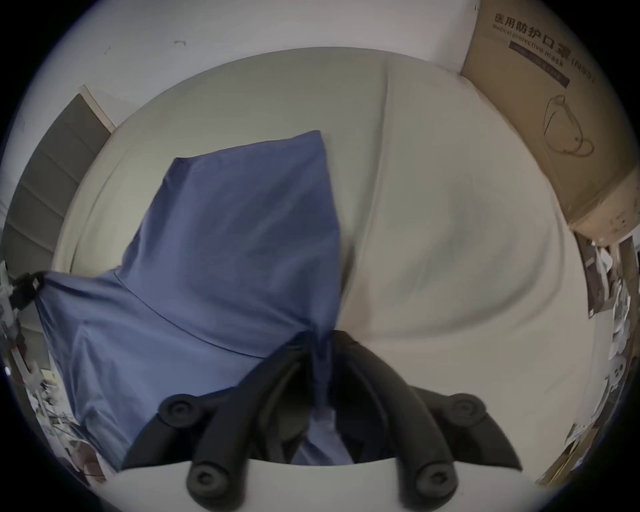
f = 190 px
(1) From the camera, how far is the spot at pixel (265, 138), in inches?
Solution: 6.6 inches
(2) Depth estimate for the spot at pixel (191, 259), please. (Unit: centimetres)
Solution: 13.0 centimetres
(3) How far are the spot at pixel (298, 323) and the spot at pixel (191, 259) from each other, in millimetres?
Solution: 99 millimetres
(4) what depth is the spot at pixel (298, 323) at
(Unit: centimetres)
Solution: 11.5 centimetres
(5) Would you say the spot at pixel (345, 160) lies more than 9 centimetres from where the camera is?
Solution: Yep
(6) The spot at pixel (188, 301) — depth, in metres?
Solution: 0.121 metres
